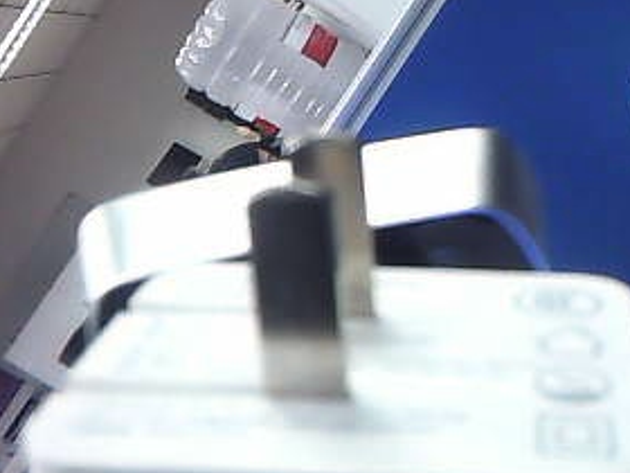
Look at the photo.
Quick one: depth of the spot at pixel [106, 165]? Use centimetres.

611.9 cm

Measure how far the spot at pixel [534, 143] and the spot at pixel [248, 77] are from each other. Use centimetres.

121.1 cm

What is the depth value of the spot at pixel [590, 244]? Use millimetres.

730 mm

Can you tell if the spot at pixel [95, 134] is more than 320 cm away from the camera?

Yep

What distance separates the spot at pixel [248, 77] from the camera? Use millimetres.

1874 mm

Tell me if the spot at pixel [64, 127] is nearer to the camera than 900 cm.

Yep

